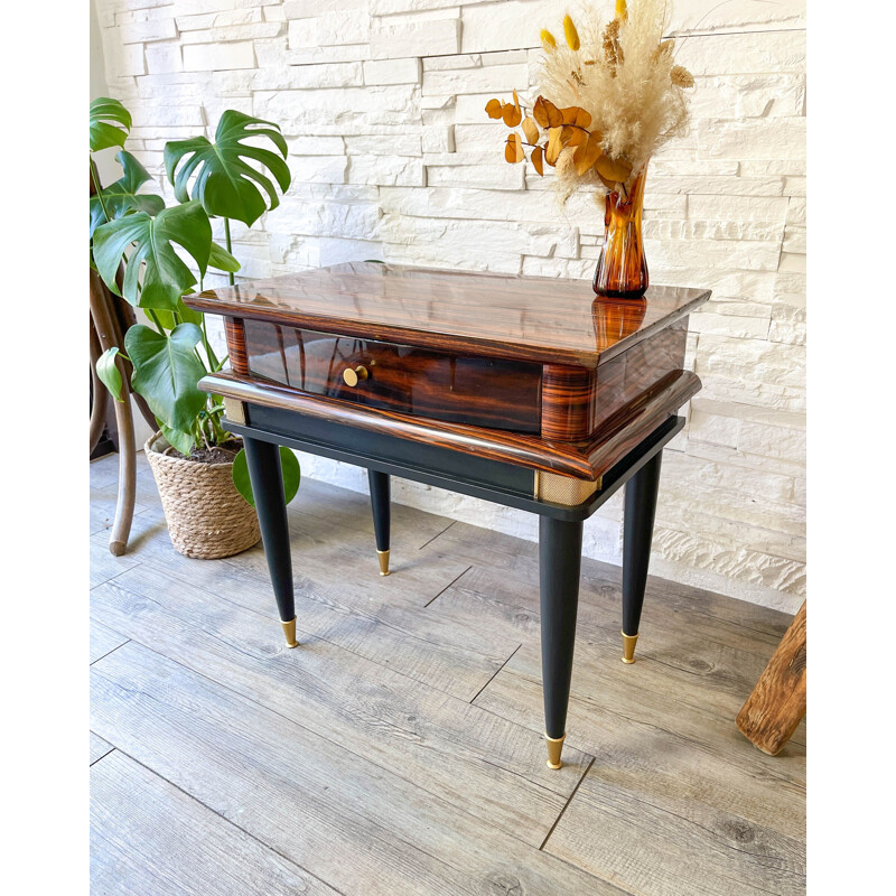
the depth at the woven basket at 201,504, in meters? Around 1.523 meters.
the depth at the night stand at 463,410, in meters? Around 0.989 meters.
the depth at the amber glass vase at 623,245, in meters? Around 1.060 meters.
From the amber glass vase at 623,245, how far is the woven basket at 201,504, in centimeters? Around 77.6 centimeters.
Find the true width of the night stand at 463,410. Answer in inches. Around 19.6 inches.
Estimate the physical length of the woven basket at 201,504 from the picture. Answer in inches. Around 8.5 inches.
